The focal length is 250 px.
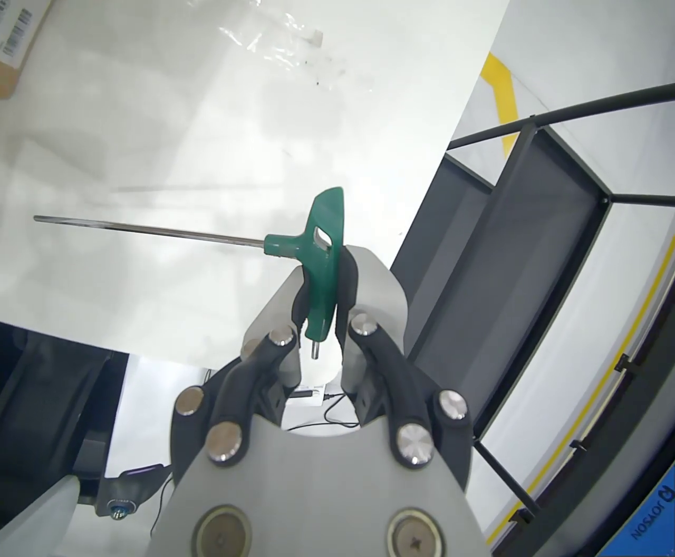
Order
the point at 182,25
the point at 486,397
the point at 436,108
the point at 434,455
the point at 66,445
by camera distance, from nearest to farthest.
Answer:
the point at 434,455, the point at 182,25, the point at 436,108, the point at 66,445, the point at 486,397

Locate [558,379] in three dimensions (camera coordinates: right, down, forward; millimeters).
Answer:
(1562, 735, 1537)

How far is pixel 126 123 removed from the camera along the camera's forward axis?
0.611 feet

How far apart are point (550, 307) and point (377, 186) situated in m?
0.748

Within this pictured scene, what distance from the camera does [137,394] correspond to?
0.454 meters

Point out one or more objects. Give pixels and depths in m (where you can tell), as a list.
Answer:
- crumpled clear plastic bag [295,47]
- T-shaped hex key [316,263]: 0.120 m

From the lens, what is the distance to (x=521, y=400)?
1.473 m

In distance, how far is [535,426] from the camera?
1.612m

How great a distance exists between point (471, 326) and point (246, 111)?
645mm

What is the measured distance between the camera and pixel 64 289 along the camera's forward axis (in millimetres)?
209

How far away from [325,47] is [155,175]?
17.8 cm

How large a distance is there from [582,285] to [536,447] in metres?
1.269

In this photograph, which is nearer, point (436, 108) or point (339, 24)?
point (339, 24)

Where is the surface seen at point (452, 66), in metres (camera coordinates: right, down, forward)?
(0.123, -0.197, 0.227)

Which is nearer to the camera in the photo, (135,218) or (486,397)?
(135,218)

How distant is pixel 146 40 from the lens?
17.2cm

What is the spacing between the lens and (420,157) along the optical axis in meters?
0.249

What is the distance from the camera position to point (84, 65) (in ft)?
0.548
